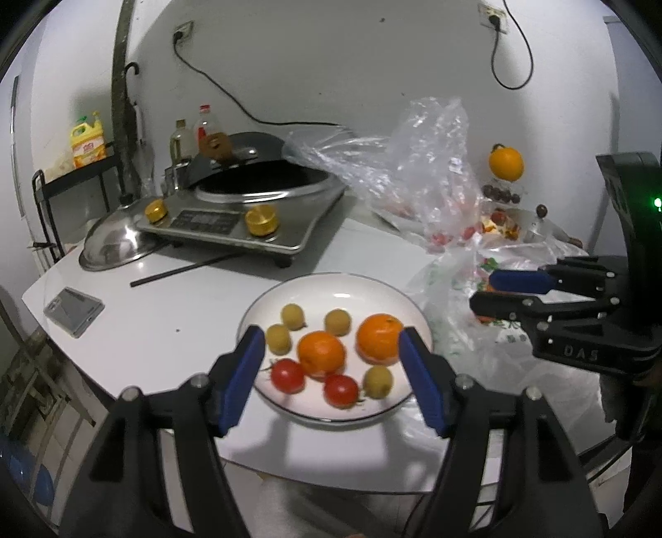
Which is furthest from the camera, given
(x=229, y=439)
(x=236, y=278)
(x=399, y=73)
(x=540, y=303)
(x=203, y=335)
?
(x=399, y=73)

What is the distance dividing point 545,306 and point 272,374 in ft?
0.634

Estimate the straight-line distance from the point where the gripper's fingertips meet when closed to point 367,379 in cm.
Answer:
7.7

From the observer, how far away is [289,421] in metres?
0.172

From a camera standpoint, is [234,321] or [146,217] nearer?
[234,321]

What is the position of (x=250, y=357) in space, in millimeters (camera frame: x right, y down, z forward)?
(-32, 36, 95)

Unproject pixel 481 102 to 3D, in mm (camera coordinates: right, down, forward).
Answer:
(421, -459, 496)

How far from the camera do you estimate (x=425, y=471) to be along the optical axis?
13.1cm

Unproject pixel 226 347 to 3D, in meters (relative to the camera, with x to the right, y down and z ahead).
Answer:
(-0.105, 0.081, 0.234)

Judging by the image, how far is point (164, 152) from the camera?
2.386 feet

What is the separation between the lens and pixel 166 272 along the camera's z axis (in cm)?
33.4

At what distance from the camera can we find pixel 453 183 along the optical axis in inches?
15.51

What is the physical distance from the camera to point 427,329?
0.218 meters

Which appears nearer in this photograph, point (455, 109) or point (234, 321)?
point (234, 321)

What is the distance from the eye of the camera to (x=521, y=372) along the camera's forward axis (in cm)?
19.5

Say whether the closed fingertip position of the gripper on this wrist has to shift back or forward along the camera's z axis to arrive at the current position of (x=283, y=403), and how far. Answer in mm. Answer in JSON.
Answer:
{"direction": "forward", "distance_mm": 36}

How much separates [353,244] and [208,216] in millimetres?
237

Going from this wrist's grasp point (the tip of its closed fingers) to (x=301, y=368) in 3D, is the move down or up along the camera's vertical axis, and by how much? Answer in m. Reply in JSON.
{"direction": "down", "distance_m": 0.044}

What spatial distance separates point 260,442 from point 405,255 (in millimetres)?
337

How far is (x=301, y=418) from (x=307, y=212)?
251 mm

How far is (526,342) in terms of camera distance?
0.230 metres

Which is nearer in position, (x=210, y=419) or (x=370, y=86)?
(x=210, y=419)

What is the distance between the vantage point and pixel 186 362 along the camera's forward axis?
0.211m

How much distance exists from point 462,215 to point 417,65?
1.501 feet

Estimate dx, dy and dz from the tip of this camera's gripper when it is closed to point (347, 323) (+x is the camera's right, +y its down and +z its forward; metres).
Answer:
(0.017, 0.019, 0.106)

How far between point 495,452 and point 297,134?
555 millimetres

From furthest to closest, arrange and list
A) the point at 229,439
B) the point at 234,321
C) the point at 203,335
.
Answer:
1. the point at 234,321
2. the point at 203,335
3. the point at 229,439
